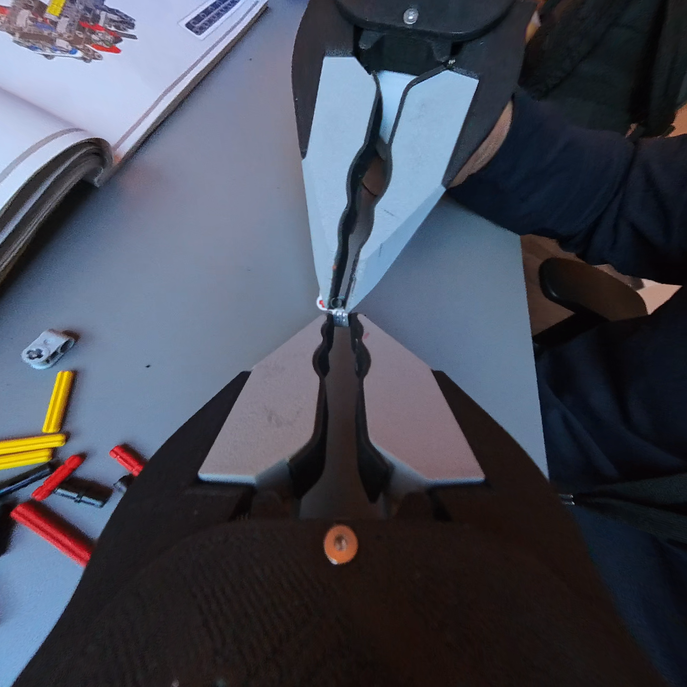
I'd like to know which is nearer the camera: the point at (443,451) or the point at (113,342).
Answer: point at (443,451)
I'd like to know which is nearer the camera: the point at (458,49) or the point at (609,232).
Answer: point at (458,49)
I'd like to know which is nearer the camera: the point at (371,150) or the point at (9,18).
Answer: point at (371,150)
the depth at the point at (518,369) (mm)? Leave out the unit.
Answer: 240
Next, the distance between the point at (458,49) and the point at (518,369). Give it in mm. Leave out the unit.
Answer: 212
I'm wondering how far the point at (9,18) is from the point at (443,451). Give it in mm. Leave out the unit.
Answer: 298
